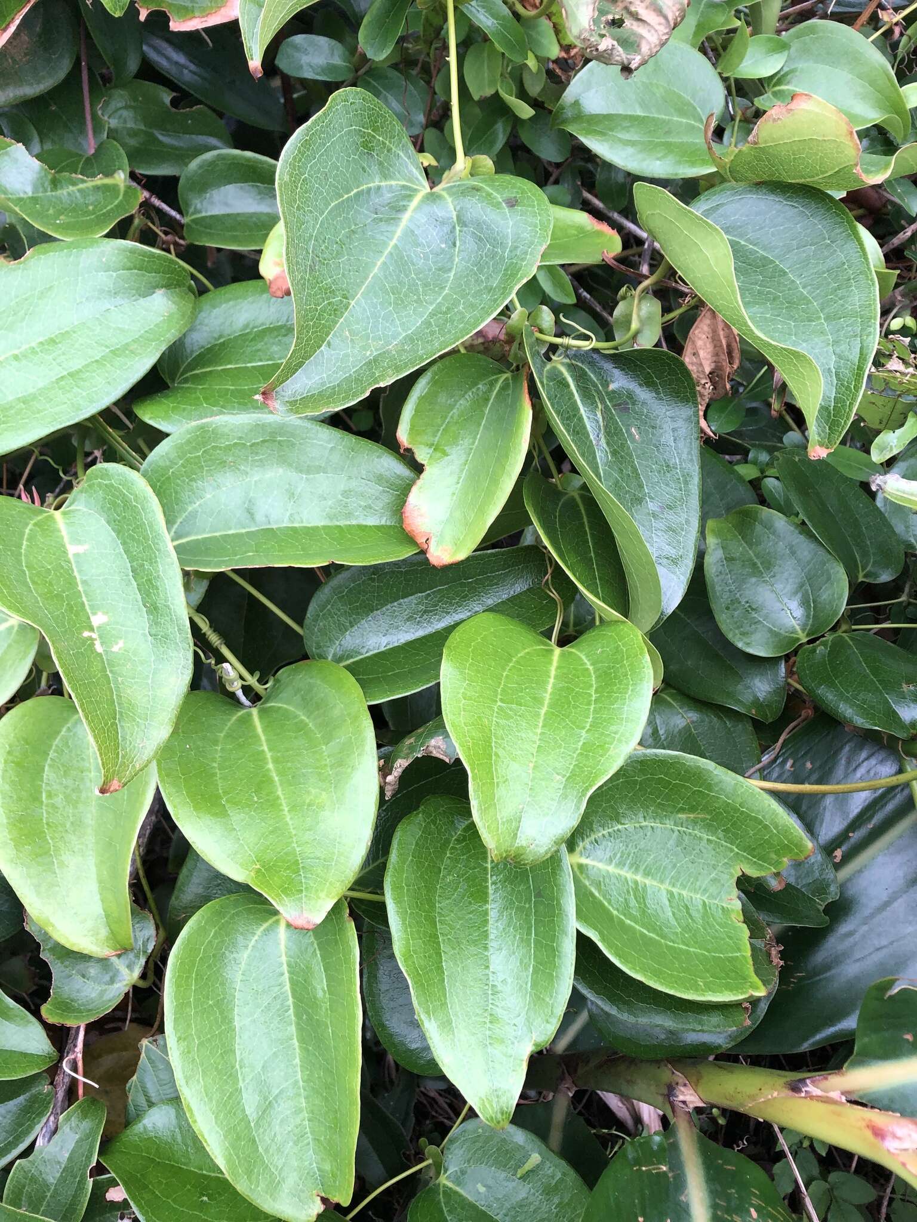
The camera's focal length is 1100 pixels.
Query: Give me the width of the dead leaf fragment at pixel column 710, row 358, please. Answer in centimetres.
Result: 2 centimetres wide.
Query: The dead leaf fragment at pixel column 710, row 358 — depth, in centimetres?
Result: About 35 centimetres from the camera.
